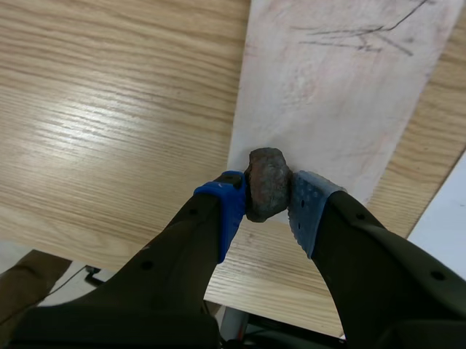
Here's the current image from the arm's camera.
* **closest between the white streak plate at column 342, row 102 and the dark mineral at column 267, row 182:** The white streak plate.
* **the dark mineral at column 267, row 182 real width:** 1.9 cm.
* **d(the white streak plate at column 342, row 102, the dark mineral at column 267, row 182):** 4.6 cm.
